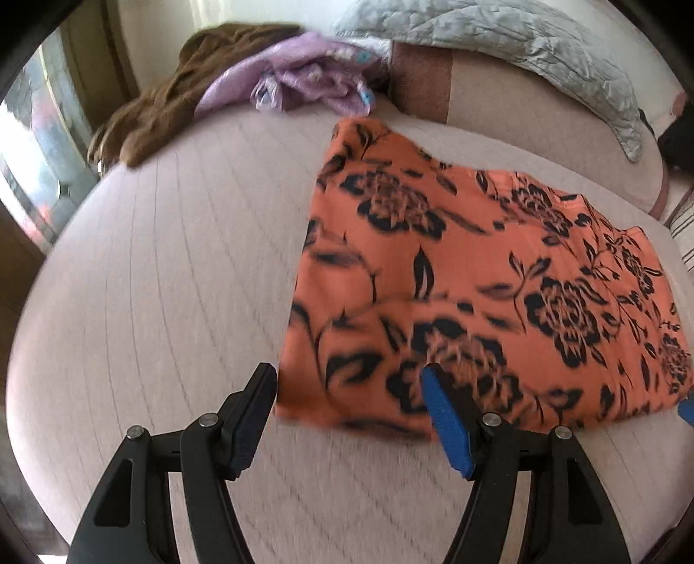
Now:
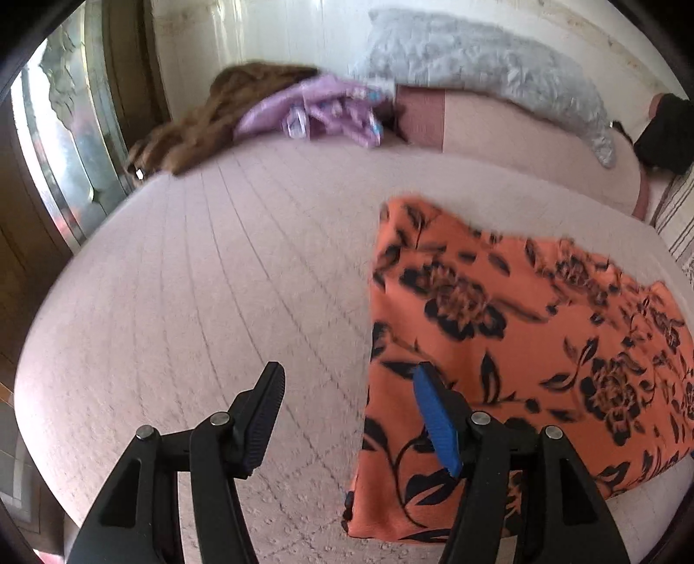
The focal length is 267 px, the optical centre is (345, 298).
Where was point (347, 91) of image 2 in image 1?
[328, 50]
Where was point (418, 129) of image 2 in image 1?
[417, 97]
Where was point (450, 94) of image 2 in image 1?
[460, 58]
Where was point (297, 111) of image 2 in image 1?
[267, 77]
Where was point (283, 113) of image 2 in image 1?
[251, 81]
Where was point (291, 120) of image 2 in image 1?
[259, 89]
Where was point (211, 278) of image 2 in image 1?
[148, 335]
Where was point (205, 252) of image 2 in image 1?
[143, 291]
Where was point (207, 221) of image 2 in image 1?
[149, 238]
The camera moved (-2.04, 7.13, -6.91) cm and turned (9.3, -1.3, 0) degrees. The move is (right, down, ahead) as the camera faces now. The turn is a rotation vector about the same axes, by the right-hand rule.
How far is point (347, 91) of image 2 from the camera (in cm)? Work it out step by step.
Same point in image 1: (328, 50)
Lens distortion: too large to triangulate
Estimated depth ≈ 36.9 cm
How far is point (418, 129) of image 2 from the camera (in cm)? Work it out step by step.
Same point in image 1: (417, 97)
Lens distortion: too large to triangulate
Estimated depth ≈ 46.5 cm
